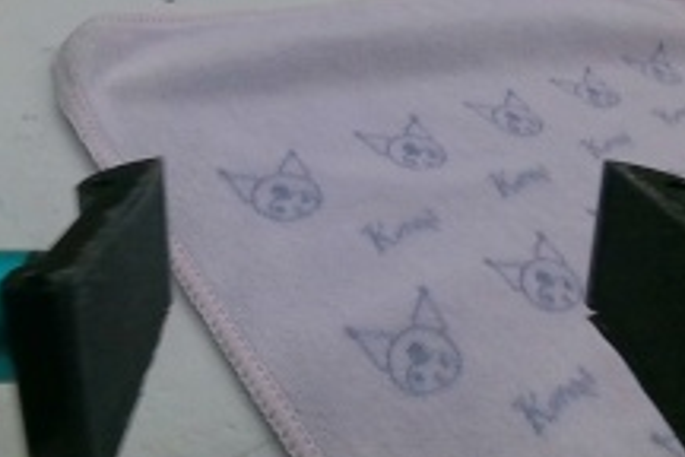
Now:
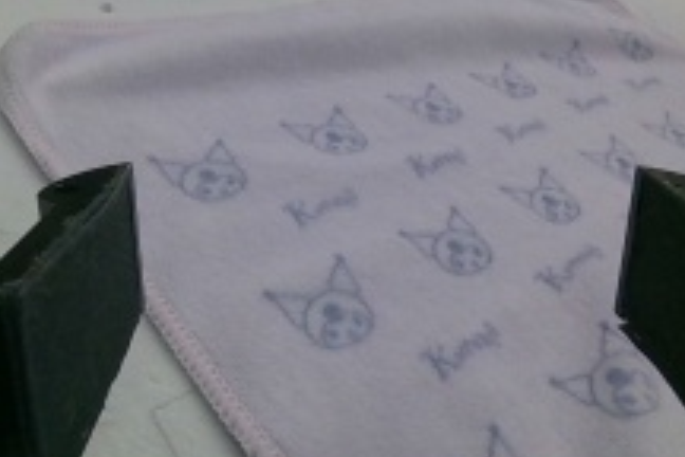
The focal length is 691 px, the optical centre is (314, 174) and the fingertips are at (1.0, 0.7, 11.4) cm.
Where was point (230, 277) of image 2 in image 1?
[308, 309]
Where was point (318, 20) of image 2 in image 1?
[389, 16]
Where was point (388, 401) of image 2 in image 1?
out of view
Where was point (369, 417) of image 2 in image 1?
out of view
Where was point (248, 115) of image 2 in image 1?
[321, 124]
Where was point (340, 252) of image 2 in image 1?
[424, 282]
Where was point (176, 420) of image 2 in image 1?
out of view
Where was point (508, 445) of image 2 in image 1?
out of view
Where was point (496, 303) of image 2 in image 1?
[590, 344]
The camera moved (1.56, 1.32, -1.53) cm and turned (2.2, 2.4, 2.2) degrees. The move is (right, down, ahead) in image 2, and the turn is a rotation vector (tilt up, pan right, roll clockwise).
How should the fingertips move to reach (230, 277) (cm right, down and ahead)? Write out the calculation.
Match in image 1: (308, 309)
Lens distortion: small
Without the rotation = (308, 309) rotated by (-2.2, -2.4, -2.2) degrees = (285, 338)
Disparity in y = 338 - 277 = 61 px
Pixels from centre = 338 - 174 = 164 px
Depth = (focal length × move down - pixels from centre × move ahead) / disparity = (691 × 1.32 - 164 × (-1.53)) / 61 = (912.12 - (-250.92)) / 61 = 1163.04 / 61 = 19.1 cm
Right of the camera = (x - centre x) × depth / focal length = (230 - 314) × 19.1 / 691 = -2.3 cm
Down from the camera = (y - centre y) × depth / focal length = (277 - 174) × 19.1 / 691 = 2.8 cm
From the fingertips = (right, down, depth) - fingertips = (-2.3, 2.8, 19.1) - (1.0, 0.7, 11.4) = (-3.3, 2.1, 7.7) cm
Would closing now pinch that exact spot? no
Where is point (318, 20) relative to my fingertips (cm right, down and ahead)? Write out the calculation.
Match in image 1: (389, 16)
Lens distortion: small
Without the rotation = (389, 16) rotated by (-2.2, -2.4, -2.2) degrees = (354, 42)
Disparity in x = 354 - 318 = 36 px
Pixels from centre = 354 - 314 = 40 px
Depth = (focal length × move right - pixels from centre × move ahead) / disparity = (691 × 1.56 - 40 × (-1.53)) / 36 = (1077.96 - (-61.2)) / 36 = 1139.16 / 36 = 31.6 cm
Right of the camera = (x - centre x) × depth / focal length = (318 - 314) × 31.6 / 691 = 0.2 cm
Down from the camera = (y - centre y) × depth / focal length = (20 - 174) × 31.6 / 691 = -7.0 cm
From the fingertips = (right, down, depth) - fingertips = (0.2, -7.0, 31.6) - (1.0, 0.7, 11.4) = (-0.8, -7.7, 20.2) cm
Would closing now pinch that exact spot? no
